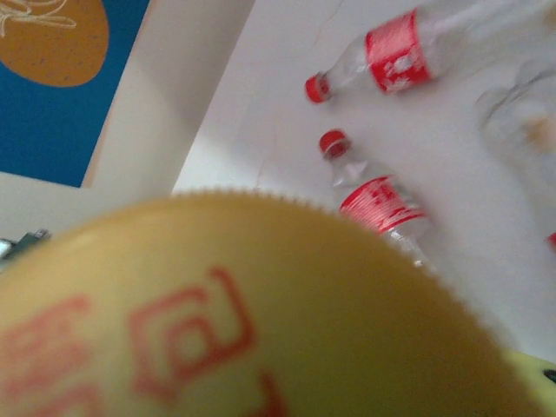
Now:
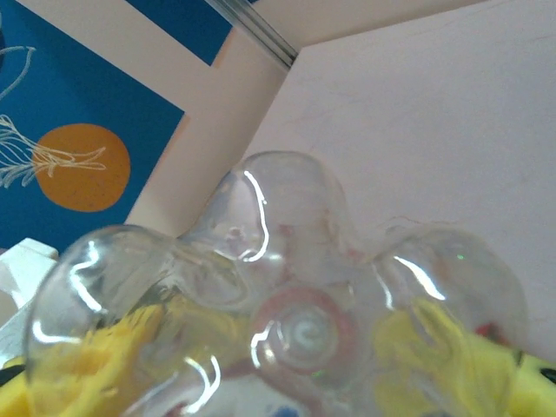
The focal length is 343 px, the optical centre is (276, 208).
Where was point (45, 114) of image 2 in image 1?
out of view
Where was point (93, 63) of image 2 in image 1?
out of view
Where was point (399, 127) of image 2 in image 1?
out of view
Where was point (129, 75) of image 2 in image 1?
out of view
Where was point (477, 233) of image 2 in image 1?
out of view
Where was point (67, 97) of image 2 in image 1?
out of view
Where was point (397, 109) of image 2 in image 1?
out of view
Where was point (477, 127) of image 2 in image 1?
out of view
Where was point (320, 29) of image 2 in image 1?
out of view
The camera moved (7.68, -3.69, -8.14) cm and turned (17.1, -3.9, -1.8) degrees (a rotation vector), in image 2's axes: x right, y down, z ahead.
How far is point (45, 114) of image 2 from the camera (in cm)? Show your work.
Same point in image 1: out of view, so can't triangulate
Depth by eye ~ 56.7 cm
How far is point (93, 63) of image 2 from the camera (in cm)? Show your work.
Same point in image 1: out of view, so can't triangulate
Depth by eye ~ 58.8 cm
